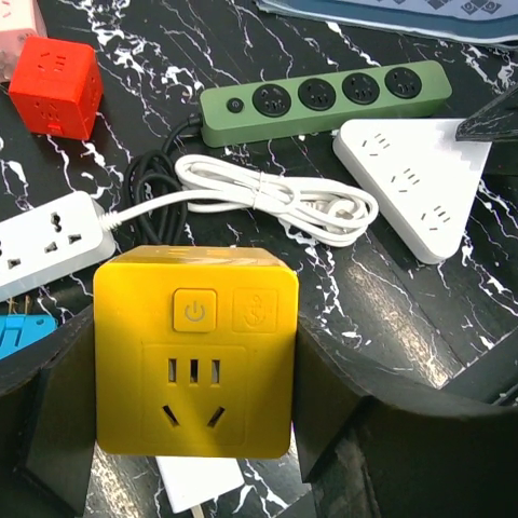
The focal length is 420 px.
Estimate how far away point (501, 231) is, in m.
0.400
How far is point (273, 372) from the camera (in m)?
0.121
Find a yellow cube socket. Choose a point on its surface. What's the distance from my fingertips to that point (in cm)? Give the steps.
Where the fingertips would meet: at (198, 317), depth ≈ 14.9 cm
Yellow cube socket: at (196, 321), depth ≈ 11.9 cm
Forward = object depth - fingertip depth = 11.9 - 14.9 = -3.0 cm
Right of the fingertips ≈ 0.0 cm
Down from the fingertips ≈ -0.3 cm
Total distance = √(forward² + right² + down²) = √((-3.0)² + 0.0² + (-0.3)²) = 3.0 cm
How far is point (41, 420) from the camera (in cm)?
8.3
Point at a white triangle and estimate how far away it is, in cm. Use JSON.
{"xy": [422, 175], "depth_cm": 36.9}
